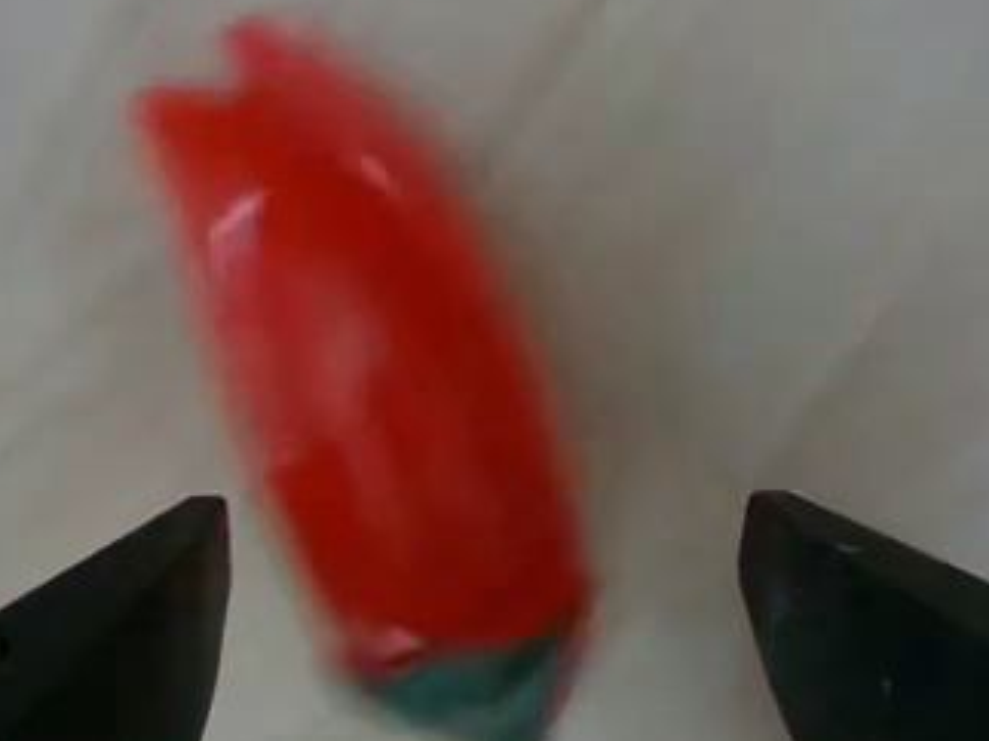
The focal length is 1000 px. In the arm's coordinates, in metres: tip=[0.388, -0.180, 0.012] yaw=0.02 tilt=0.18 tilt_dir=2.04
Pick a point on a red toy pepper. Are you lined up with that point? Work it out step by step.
Red toy pepper: at (378, 414)
Spot straight below the gripper: (462, 539)
Offset right in the picture ≈ -0.009 m
Offset up in the picture ≈ 0.018 m
Picture right, in the arm's axes = (cos(yaw), sin(yaw)) = (cos(0.02), sin(0.02)) = (1.000, 0.020)
Picture up, in the arm's axes = (-sin(yaw), cos(yaw)) = (-0.020, 1.000)
Move = offset right * picture right + offset up * picture up = -0.009 * (1.000, 0.020) + 0.018 * (-0.020, 1.000) = (-0.009, 0.018) m
New position = tip + move = (0.388, -0.180) + (-0.009, 0.018) = (0.379, -0.162) m
Distance to move = sqrt((-0.009)^2 + 0.018^2) = 0.02012 m
Lined up (within 0.02 m)? 0.02012 >= 0.02, so no
